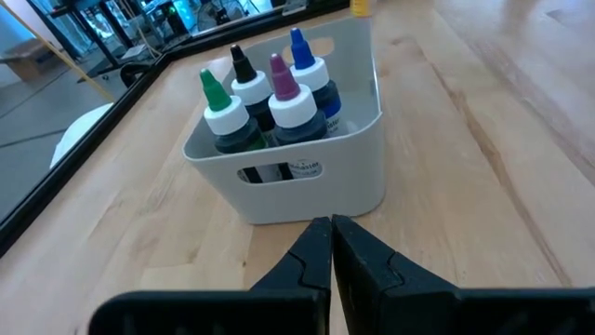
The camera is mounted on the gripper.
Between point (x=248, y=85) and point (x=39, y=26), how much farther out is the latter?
4.1 m, approximately.

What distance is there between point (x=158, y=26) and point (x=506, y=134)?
approx 4.5 m

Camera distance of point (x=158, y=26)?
Close to 3.8 m.

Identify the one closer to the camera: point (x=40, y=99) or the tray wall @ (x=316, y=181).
The tray wall @ (x=316, y=181), I think.

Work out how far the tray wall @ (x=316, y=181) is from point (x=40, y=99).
They're about 5.7 m apart.

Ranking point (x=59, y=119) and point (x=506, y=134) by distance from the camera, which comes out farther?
It would be point (x=59, y=119).

